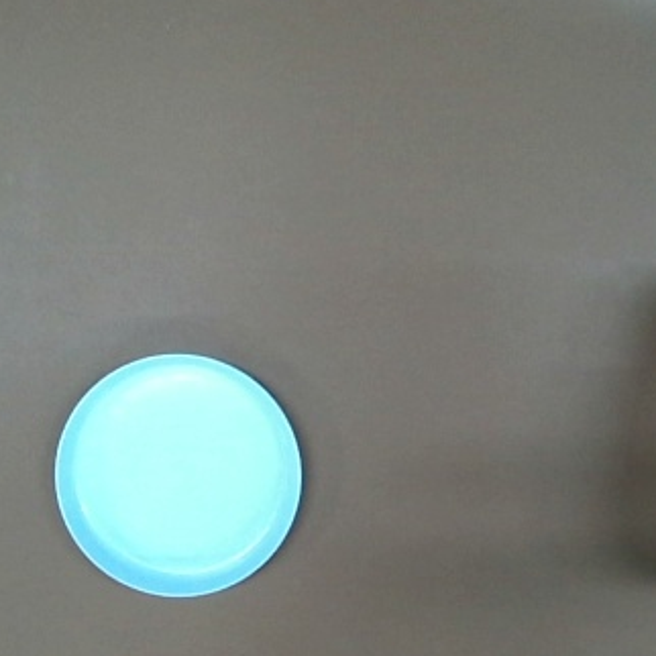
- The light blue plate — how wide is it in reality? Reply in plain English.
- The estimated width of the light blue plate is 18.5 cm.
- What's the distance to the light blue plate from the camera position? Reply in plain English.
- From where the picture was taken, the light blue plate is about 61.2 cm away.
